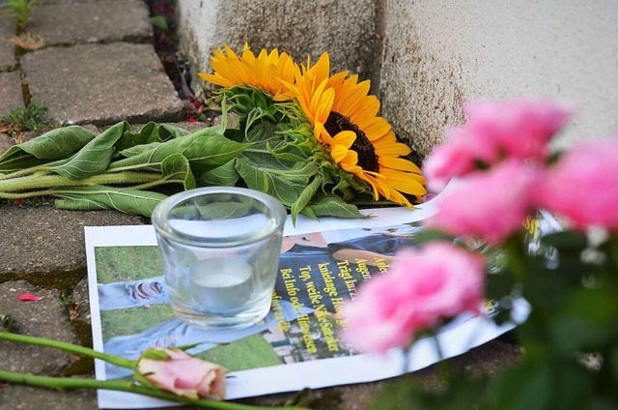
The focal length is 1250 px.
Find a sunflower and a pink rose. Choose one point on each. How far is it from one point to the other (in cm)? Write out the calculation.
Sunflower: at (356, 131), depth: about 86.0 cm
Pink rose: at (494, 138), depth: about 51.7 cm
Difference across the image: about 4.9 cm
Depth difference = 86.0 - 51.7 = 34.3 cm
Total distance = sqrt(difference across the image^2 + depth difference^2) = sqrt(4.9^2 + 34.3^2) = 34.6 cm
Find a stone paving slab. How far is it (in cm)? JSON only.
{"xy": [101, 83], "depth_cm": 105.7}
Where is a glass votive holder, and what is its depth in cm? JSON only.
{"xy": [219, 254], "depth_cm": 68.8}
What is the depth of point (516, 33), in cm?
77.9
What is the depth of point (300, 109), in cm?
83.3
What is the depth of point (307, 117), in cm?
82.4
